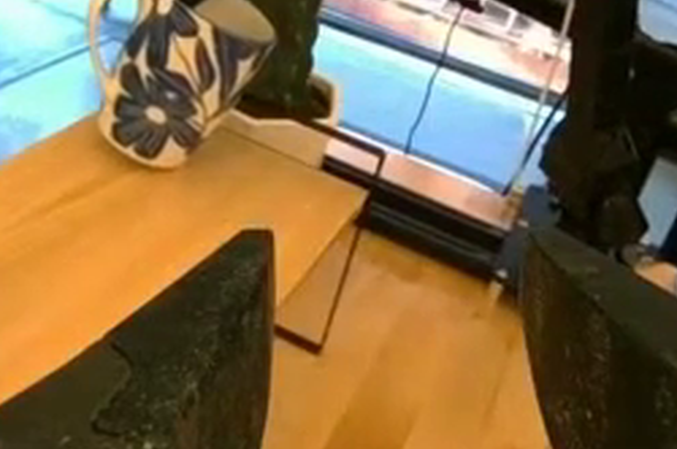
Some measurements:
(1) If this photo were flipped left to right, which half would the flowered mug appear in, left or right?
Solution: right
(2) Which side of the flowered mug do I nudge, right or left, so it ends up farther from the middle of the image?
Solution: right
